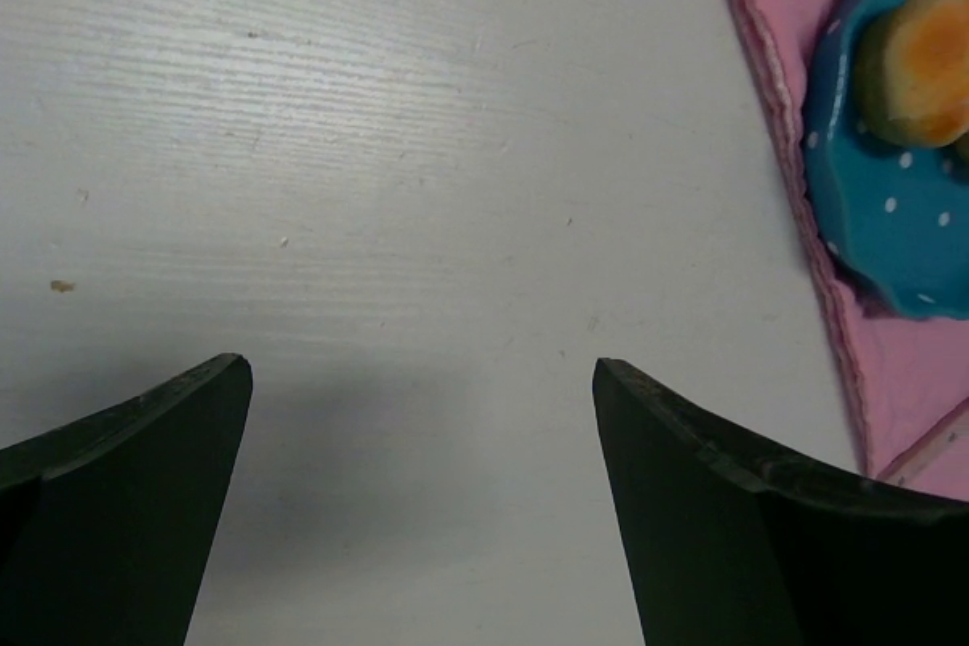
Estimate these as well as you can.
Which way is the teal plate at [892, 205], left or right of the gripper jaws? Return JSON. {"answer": "right"}
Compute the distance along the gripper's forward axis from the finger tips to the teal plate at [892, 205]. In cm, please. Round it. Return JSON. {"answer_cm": 16}
